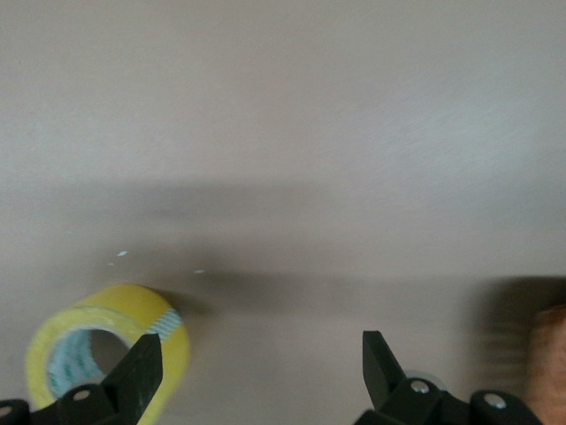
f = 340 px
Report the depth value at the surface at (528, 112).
24.1 cm.

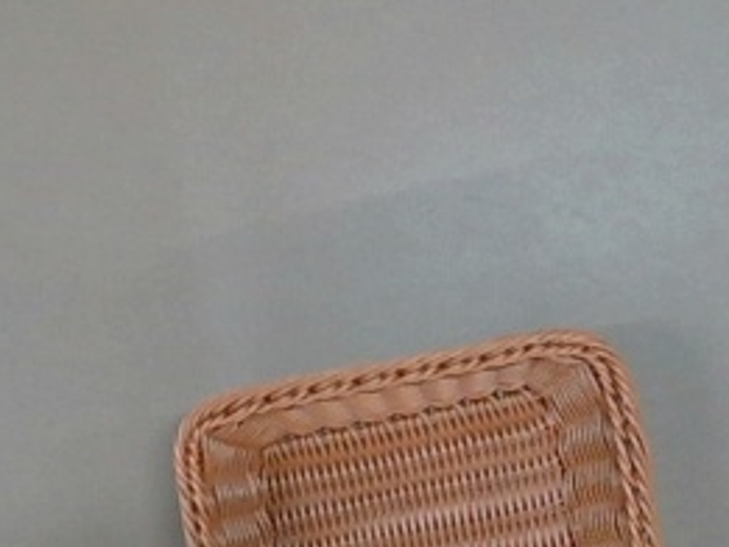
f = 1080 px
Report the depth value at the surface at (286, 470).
62.0 cm.

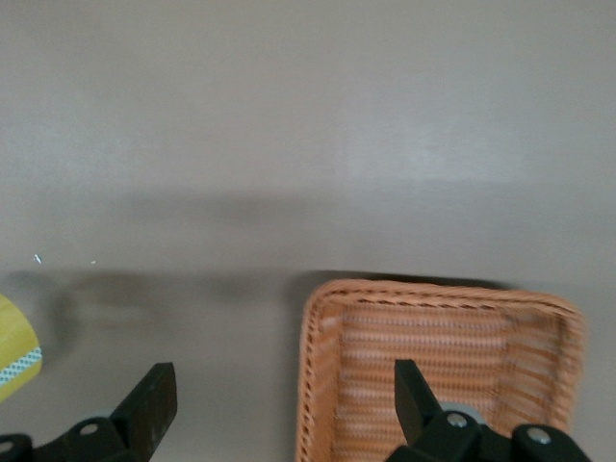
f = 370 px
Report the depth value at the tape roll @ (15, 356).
29.1 cm.

